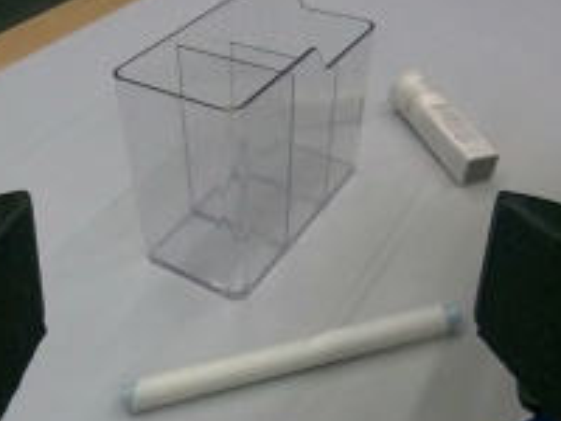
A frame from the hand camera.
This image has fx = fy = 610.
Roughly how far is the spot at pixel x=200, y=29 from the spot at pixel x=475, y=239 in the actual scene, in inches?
6.8 in
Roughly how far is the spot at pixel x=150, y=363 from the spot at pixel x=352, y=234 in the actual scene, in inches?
5.0 in
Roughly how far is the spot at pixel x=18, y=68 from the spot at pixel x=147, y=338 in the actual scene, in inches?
11.6 in
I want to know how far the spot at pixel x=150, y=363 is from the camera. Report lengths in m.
0.258 m
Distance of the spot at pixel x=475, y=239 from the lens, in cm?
32.2 cm
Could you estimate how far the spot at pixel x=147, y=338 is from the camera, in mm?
269 mm
